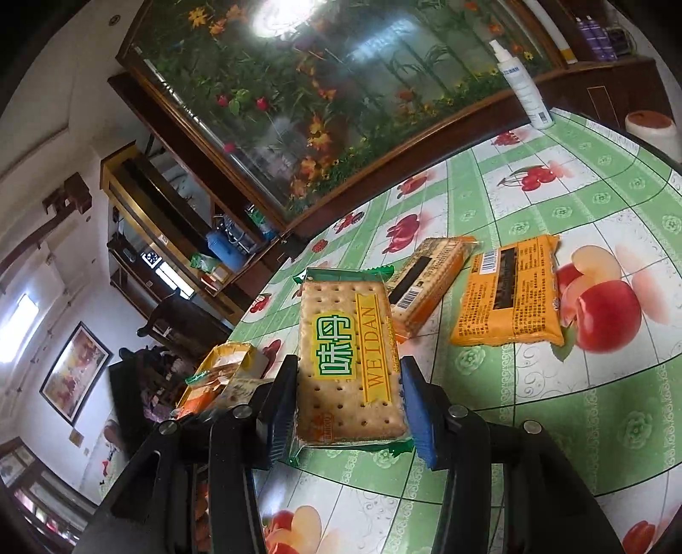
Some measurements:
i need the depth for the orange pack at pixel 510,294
approximately 5.7in

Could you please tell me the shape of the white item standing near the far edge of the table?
A tall, slim bottle shape

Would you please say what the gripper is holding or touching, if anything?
A pack of WEIDAN crackers

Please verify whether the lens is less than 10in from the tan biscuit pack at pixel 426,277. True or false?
true

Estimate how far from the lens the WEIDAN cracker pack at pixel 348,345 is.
approximately 4.6in

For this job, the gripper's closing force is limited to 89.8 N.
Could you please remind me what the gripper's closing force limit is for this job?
The closing force limit is 89.8 N.

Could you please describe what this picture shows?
A black gripper is over a table with a green and white fruit-patterned cover, with several snack packs, a white bottle and a room in the background.

